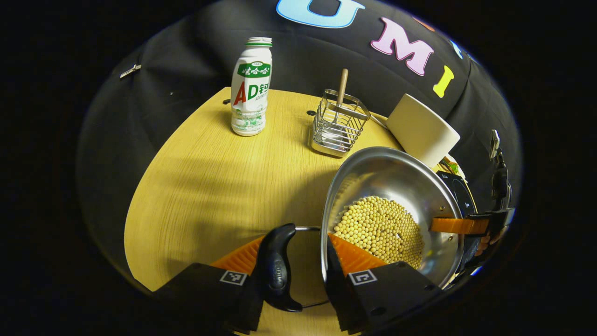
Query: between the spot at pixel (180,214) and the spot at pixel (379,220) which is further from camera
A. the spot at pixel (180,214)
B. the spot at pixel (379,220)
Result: B
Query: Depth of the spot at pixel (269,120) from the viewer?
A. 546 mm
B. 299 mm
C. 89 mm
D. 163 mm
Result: B
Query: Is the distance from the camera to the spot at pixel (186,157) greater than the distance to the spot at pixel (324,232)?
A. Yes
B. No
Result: A
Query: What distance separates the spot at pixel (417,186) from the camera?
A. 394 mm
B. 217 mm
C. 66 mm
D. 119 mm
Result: B
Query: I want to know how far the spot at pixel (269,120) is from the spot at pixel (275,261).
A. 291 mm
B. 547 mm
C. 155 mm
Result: A
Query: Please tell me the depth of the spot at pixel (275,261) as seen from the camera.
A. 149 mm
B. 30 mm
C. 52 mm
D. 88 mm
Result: D
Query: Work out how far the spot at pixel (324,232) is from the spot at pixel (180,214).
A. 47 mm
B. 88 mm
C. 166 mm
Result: C
